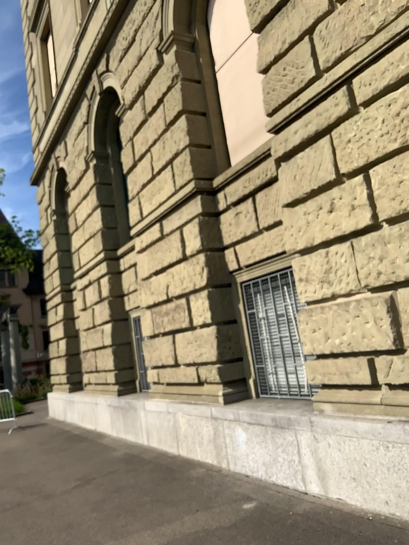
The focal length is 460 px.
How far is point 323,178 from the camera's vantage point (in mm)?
4227

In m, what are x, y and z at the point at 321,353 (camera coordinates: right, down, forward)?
(1.10, 0.81, 4.27)

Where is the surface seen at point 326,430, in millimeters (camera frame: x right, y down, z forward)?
(1107, 1479, 4160)

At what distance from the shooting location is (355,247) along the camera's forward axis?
3.95 m

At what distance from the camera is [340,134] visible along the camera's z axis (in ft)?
13.3

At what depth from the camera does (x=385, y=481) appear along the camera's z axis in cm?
347

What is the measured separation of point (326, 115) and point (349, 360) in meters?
2.22

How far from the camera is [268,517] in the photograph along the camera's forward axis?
393cm

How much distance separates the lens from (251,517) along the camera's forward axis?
3979 mm

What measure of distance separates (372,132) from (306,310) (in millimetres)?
1740

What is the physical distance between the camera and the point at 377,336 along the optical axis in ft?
12.3

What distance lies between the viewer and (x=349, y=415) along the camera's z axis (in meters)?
3.98

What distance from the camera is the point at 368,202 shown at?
3.80 m

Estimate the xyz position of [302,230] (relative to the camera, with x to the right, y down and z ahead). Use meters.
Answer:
(0.96, -0.36, 4.48)
